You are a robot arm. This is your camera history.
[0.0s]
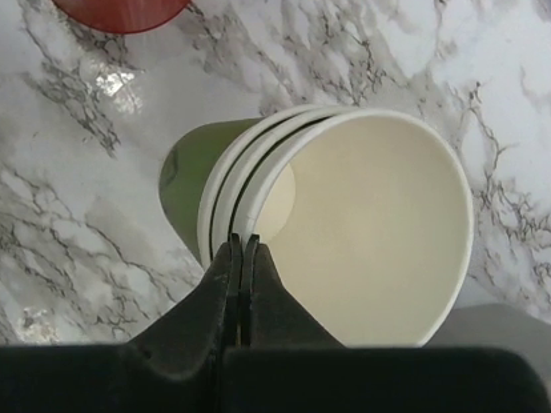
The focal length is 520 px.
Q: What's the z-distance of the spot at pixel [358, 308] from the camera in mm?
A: 201 mm
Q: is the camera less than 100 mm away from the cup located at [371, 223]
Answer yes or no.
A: no
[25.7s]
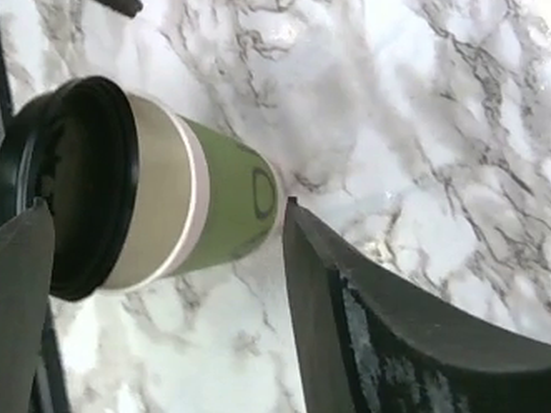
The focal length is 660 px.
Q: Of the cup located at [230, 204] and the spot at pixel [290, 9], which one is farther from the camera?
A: the spot at pixel [290, 9]
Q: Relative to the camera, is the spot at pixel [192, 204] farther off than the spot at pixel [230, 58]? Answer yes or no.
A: no
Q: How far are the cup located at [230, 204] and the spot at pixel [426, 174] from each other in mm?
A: 101 mm
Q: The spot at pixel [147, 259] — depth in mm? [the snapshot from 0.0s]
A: 343 mm
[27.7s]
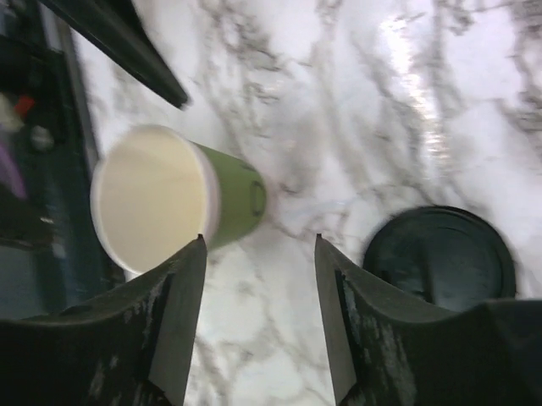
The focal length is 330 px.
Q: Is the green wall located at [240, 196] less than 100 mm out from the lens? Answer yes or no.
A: no
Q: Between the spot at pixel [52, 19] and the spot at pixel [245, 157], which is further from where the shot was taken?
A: the spot at pixel [52, 19]
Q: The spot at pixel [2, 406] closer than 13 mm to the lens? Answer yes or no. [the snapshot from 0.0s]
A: no
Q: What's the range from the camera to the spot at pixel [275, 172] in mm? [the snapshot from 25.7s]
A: 365 mm
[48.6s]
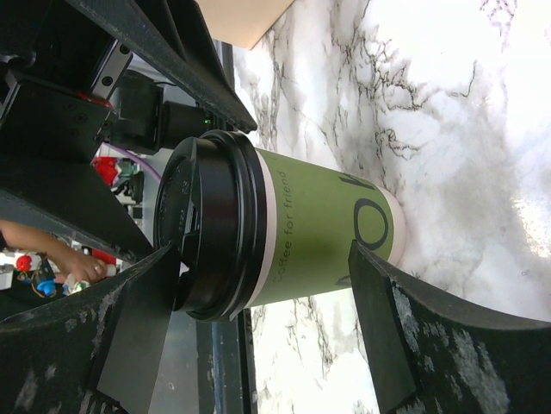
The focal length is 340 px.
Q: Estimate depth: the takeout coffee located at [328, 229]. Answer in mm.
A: 145 mm
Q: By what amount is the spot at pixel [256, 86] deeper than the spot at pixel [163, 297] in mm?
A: 242 mm
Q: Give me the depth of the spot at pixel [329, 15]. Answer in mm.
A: 267 mm
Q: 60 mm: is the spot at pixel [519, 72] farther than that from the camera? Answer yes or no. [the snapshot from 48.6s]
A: yes
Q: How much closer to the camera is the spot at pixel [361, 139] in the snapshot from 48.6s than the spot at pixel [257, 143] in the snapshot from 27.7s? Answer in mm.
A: 56 mm
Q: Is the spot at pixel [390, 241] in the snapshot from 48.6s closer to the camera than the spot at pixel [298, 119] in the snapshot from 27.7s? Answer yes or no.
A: yes
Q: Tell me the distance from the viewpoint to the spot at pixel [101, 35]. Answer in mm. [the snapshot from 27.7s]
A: 95 mm
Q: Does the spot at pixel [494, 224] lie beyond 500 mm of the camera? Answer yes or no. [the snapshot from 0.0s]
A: no
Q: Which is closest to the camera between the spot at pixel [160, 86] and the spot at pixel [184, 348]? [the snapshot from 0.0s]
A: the spot at pixel [184, 348]
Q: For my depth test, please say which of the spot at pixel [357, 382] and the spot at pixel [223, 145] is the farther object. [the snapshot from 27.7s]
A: the spot at pixel [223, 145]
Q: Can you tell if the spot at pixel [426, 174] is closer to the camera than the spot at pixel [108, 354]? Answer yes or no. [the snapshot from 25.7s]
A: yes
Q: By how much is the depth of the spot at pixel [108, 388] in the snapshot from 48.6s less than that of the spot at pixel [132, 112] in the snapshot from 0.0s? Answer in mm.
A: 245 mm
